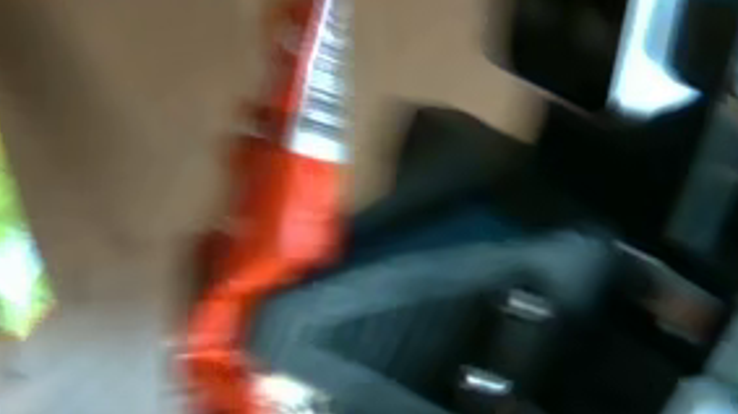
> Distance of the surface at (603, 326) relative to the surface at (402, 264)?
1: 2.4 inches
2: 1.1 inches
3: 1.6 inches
1
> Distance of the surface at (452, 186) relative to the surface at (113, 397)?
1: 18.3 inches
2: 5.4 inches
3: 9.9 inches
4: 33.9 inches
1
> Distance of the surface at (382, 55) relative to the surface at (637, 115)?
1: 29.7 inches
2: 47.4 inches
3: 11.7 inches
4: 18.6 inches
1
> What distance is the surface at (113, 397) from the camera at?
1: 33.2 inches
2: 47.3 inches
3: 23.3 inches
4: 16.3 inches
3
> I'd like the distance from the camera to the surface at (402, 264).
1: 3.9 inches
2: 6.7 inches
2
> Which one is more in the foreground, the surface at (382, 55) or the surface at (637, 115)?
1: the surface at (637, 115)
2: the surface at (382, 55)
1
